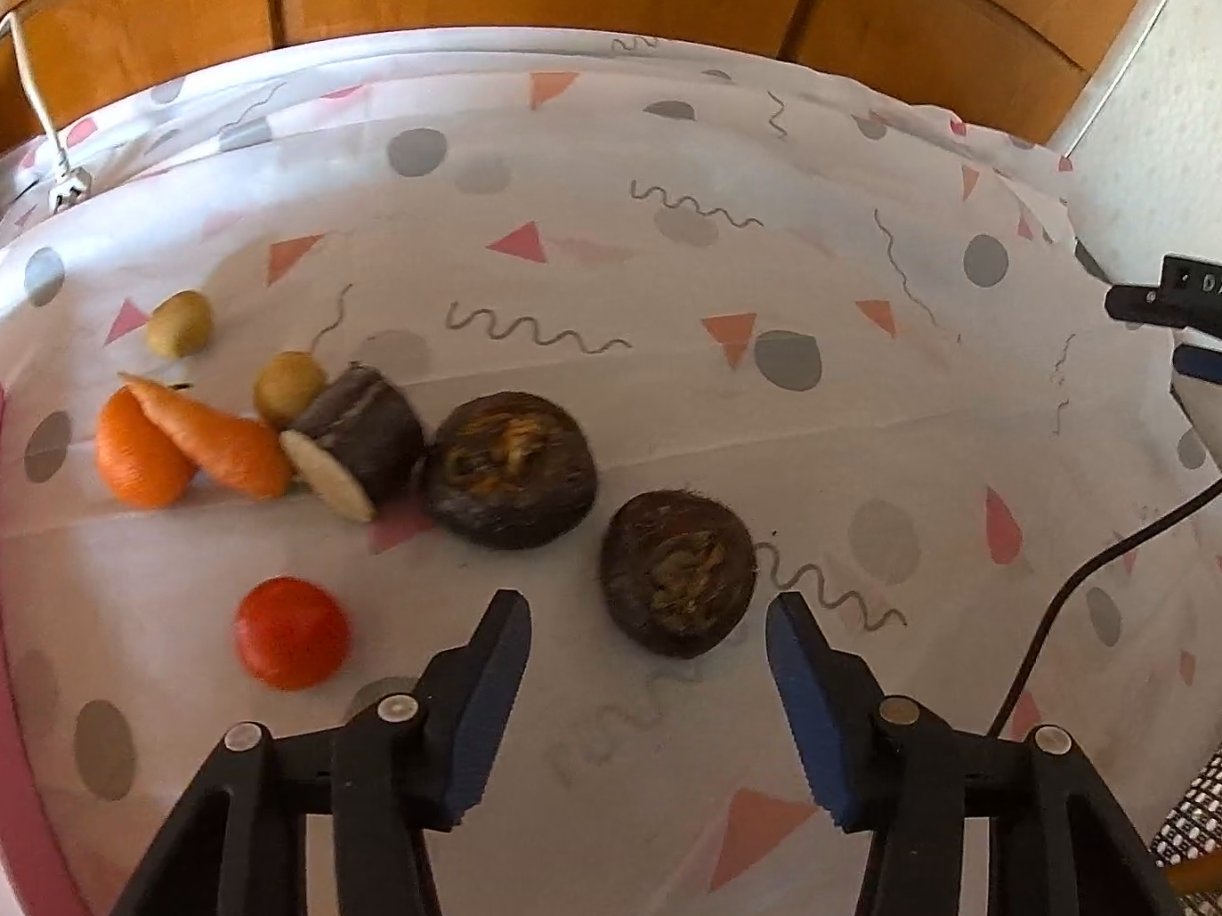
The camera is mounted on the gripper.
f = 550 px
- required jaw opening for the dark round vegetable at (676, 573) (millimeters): 42
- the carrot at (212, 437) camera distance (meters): 0.11
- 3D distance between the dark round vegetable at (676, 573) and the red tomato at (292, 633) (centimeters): 10
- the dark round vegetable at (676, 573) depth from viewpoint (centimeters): 13
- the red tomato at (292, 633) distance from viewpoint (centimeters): 11
